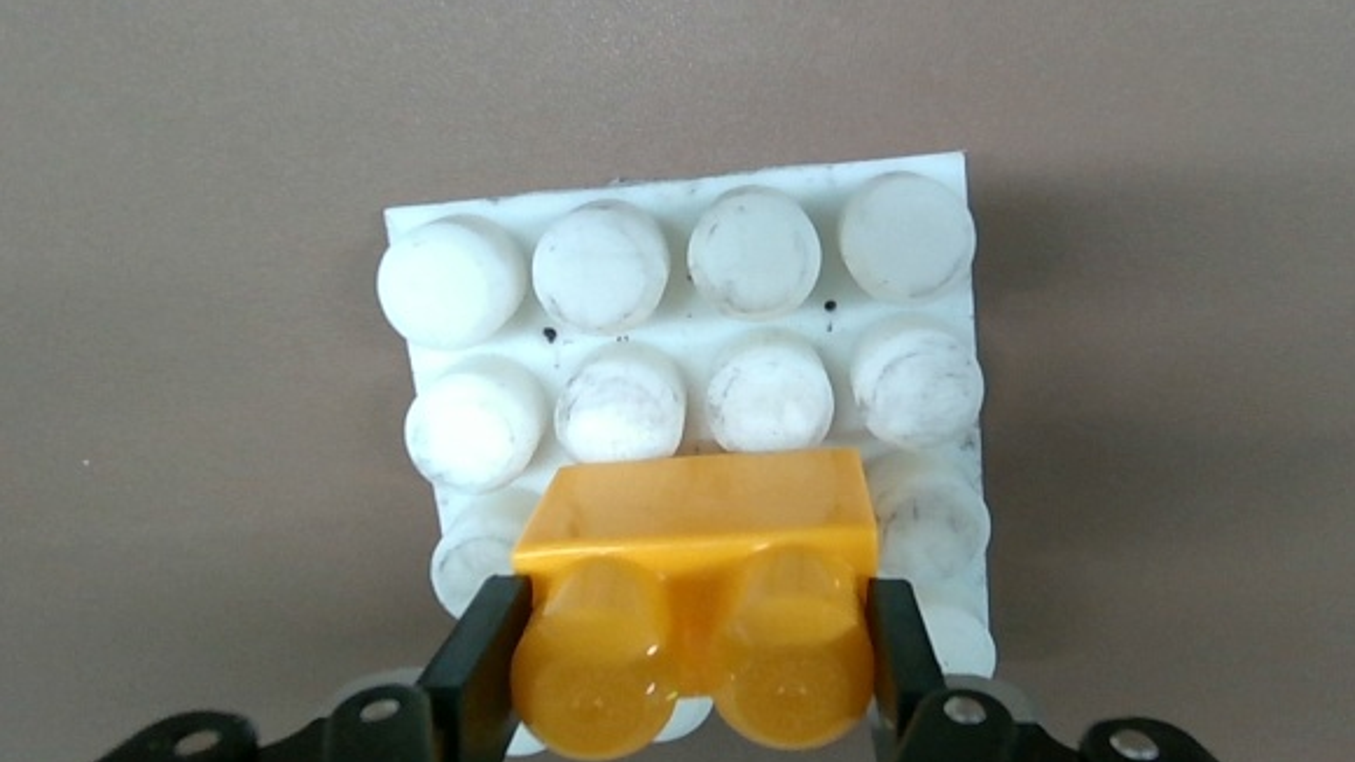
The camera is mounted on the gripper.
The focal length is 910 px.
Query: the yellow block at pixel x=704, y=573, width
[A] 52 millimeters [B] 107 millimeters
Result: [A]
